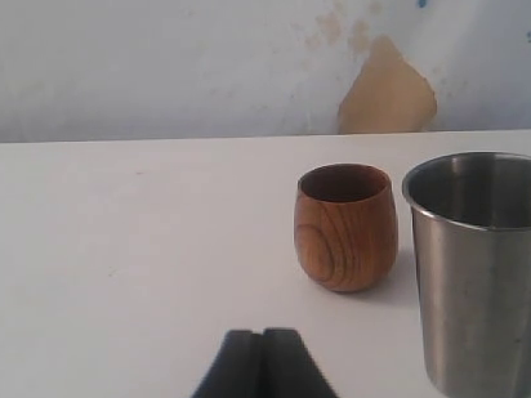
| the small cup at [346, 231] z distance from camera | 42.1 cm |
| width of the small cup at [346, 231] in scene | 7.0 cm |
